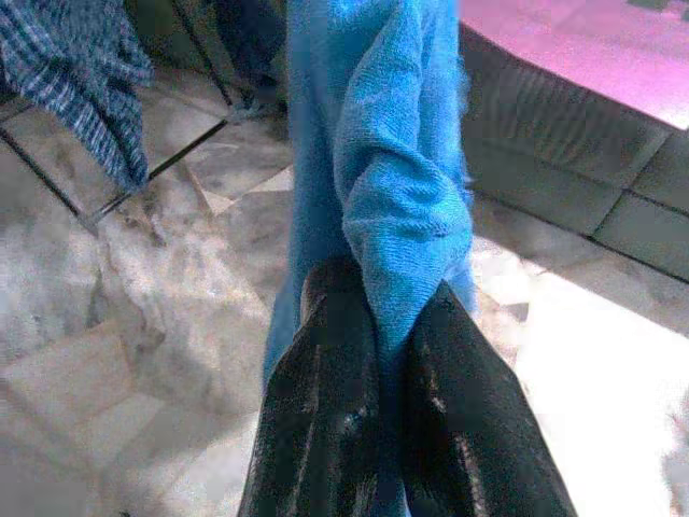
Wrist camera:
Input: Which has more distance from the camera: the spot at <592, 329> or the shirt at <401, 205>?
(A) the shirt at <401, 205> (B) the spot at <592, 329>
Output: B
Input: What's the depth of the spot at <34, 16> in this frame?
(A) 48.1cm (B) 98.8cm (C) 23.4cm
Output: A
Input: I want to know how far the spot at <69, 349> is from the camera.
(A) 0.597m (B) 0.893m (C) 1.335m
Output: B
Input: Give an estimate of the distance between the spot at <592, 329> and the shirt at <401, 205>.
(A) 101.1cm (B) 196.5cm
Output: A
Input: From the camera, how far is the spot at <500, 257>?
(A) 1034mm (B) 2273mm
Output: A
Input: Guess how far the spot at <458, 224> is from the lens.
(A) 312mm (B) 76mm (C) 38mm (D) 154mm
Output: B
